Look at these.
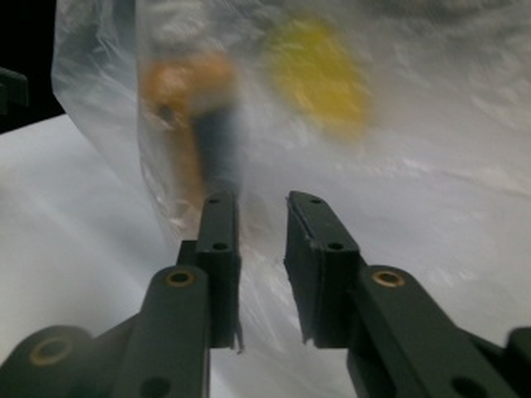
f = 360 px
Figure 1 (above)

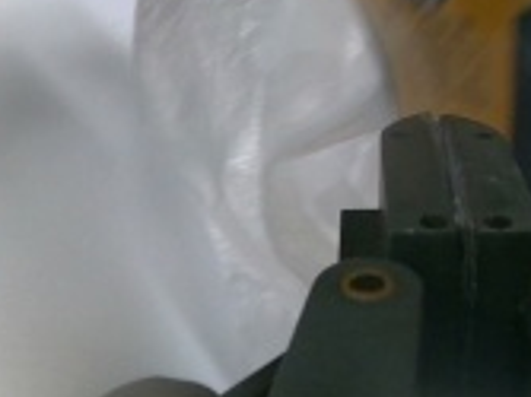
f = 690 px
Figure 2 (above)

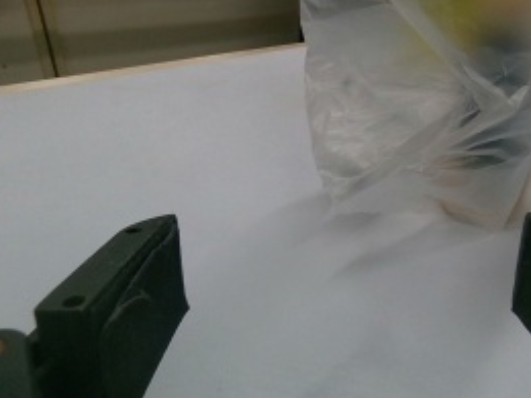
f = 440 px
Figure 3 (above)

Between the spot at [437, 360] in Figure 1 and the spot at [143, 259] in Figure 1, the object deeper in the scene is the spot at [143, 259] in Figure 1.
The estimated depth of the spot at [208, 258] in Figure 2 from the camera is 21.6 cm.
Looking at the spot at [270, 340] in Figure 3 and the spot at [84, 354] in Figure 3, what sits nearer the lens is the spot at [84, 354] in Figure 3.
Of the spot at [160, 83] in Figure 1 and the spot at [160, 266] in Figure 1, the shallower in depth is the spot at [160, 83] in Figure 1.
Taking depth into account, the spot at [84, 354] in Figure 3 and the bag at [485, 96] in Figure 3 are 20.5 cm apart.
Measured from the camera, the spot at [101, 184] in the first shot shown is 35.7 cm away.
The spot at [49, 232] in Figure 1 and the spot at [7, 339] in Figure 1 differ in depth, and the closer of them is the spot at [7, 339] in Figure 1.
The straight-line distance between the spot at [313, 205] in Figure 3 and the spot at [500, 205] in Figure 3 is 10.9 cm.
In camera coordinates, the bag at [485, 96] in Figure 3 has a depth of 20.5 cm.
